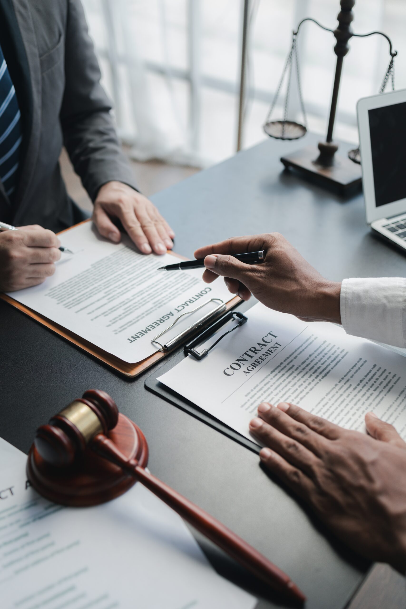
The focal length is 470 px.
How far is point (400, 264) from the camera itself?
97cm

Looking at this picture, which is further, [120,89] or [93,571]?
[120,89]

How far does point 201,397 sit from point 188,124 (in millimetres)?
2936

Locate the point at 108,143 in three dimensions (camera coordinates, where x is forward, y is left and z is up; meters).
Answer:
(1.34, 0.27, 0.46)

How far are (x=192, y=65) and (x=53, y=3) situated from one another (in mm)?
1943

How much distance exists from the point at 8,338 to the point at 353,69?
2367mm

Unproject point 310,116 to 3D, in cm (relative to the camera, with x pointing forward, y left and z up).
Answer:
(283, -65, 115)

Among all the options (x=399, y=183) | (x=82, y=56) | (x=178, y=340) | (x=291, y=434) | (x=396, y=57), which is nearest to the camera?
(x=291, y=434)

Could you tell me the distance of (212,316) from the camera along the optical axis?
0.82 meters

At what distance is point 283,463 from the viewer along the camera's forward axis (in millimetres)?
581

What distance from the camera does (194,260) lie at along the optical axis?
0.88 m

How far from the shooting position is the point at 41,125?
124 cm

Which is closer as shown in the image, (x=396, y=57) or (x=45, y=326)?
(x=45, y=326)

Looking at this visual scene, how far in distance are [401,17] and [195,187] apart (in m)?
1.63

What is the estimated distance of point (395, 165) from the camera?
107 cm

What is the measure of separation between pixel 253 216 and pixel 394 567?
81 centimetres

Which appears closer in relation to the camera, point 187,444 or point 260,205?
point 187,444

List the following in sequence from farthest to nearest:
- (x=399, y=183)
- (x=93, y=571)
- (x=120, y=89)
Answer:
1. (x=120, y=89)
2. (x=399, y=183)
3. (x=93, y=571)

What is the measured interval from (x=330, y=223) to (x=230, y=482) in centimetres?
73

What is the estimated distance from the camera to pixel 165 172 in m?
3.29

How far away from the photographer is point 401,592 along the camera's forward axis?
3.73 feet

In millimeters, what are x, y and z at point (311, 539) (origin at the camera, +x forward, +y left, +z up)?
(521, -121, -262)

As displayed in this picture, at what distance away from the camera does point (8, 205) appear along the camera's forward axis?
1.23 metres
